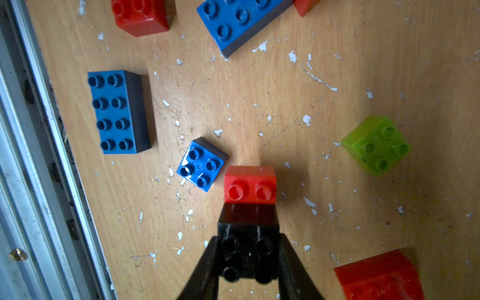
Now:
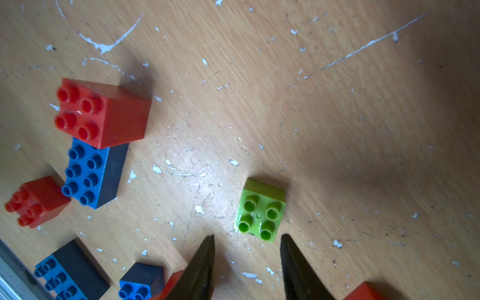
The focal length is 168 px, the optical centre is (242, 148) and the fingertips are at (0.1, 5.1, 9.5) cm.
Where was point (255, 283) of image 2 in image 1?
[309, 212]
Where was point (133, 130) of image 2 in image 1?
out of view
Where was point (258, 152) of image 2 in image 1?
[396, 99]
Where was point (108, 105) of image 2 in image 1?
out of view
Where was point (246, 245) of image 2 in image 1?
[326, 175]
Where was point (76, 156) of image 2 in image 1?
out of view
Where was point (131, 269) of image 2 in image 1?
[196, 140]
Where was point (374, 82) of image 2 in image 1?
out of view
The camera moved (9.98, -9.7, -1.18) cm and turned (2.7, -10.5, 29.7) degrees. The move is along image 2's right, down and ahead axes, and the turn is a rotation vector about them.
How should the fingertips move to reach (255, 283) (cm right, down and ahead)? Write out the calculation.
Same point in image 1: (309, 212)
Lens distortion: small
Without the rotation = (309, 212) rotated by (-2.7, 10.5, -29.7) degrees = (377, 173)
Shift in x = 377 - 255 = 122 px
Pixels from centre = 377 - 242 = 135 px
Depth = (focal length * move right - pixels from centre * move ahead) / shift = (168 * 9.98 - 135 * (-1.18)) / 122 = (1676.64 - (-159.3)) / 122 = 1835.94 / 122 = 15.0 cm
Right of the camera: about 1.1 cm
Down from the camera: about 11.2 cm
From the fingertips = (right, down, depth) - fingertips = (1.1, 11.2, 15.0) - (0.1, 5.1, 9.5) = (1.0, 6.1, 5.5) cm
Is that point where the fingertips would close? no
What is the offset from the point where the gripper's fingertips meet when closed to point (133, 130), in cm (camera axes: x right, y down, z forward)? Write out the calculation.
Same point in image 1: out of view, so can't triangulate
Estimated depth: about 12.5 cm
Right of the camera = (x - centre x) * depth / focal length = (133 - 242) * 12.5 / 168 = -8.1 cm
Down from the camera = (y - centre y) * depth / focal length = (130 - 148) * 12.5 / 168 = -1.3 cm
From the fingertips = (right, down, depth) - fingertips = (-8.1, -1.3, 12.5) - (0.1, 5.1, 9.5) = (-8.2, -6.4, 3.0) cm
Is that point where the fingertips would close? no
